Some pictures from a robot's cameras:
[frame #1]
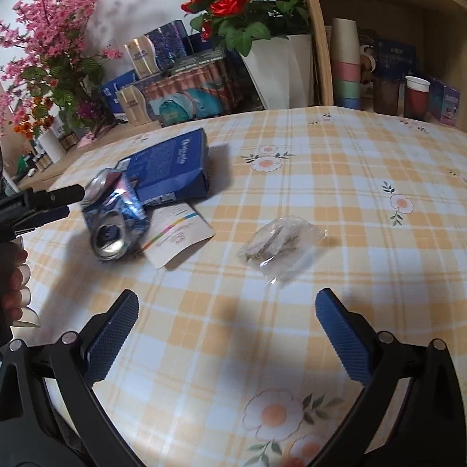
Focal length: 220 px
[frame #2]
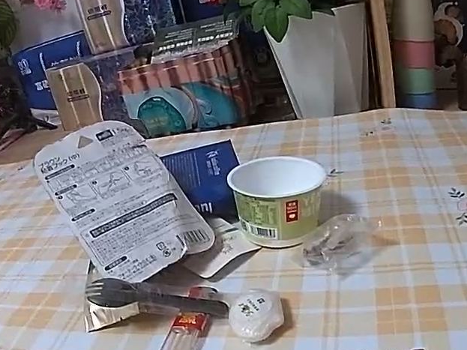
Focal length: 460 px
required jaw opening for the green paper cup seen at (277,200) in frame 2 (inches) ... 3
